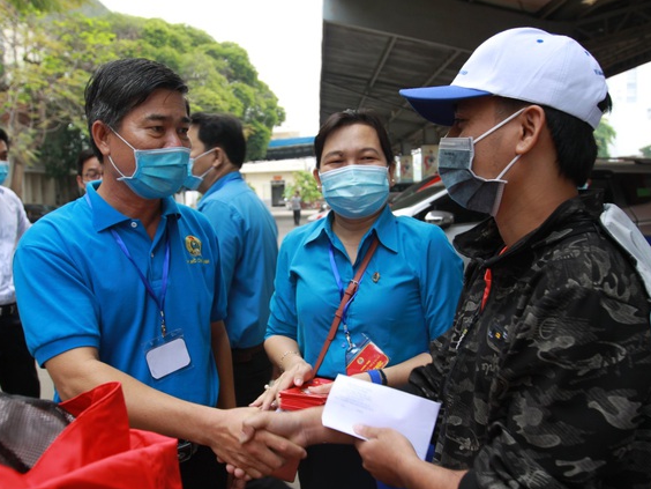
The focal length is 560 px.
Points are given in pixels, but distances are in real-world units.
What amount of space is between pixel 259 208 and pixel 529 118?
198 centimetres

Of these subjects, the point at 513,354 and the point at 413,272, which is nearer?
the point at 513,354

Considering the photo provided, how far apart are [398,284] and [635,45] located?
33.9 feet

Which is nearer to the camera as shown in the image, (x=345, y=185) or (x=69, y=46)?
(x=345, y=185)

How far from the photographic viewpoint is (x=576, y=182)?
52.8 inches

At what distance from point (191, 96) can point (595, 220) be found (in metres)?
24.1

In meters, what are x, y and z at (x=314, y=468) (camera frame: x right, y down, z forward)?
(-0.04, 0.84, 2.11)

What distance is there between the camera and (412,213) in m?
6.92

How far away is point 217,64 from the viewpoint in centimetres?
2759

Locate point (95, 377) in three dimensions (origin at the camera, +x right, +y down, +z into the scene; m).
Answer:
(-0.63, 0.37, 1.53)

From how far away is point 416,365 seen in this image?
202cm

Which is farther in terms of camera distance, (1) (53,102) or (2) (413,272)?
(1) (53,102)

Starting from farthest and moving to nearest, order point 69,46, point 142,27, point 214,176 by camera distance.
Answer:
point 142,27 > point 69,46 > point 214,176

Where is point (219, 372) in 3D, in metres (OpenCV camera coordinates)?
(-0.43, 0.52, 2.25)

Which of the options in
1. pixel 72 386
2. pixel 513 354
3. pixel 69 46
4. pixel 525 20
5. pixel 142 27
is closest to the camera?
pixel 513 354

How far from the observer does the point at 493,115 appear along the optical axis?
4.48ft

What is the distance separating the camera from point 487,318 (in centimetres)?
134

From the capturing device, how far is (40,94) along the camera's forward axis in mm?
17923

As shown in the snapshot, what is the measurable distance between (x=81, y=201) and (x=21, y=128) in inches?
810

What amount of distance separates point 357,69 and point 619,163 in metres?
8.03

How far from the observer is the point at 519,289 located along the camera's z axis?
1.26m

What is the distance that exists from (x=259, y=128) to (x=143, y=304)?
29.7 metres

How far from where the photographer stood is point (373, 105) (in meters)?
18.1
